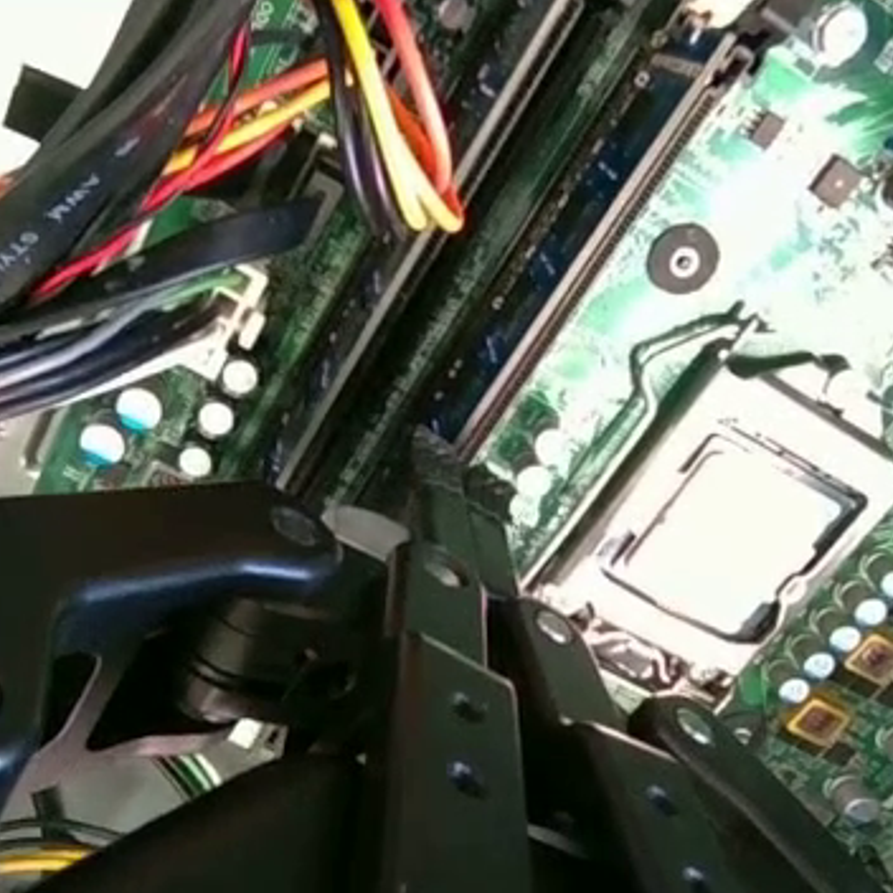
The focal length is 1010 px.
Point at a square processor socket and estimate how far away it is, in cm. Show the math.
Pixel: (716, 526)
Edge pixels: (624, 628), (828, 412)
Span in the image = sqrt((828 - 624)^2 + (628 - 412)^2) = 297 px
True span: about 5.4 cm
Distance from the camera = focal length * true span / span in the image = 1010 * 5.4 / 297 = 18.4 cm
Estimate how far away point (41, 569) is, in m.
0.086
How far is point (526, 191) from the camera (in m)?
0.158
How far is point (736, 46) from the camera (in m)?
0.136
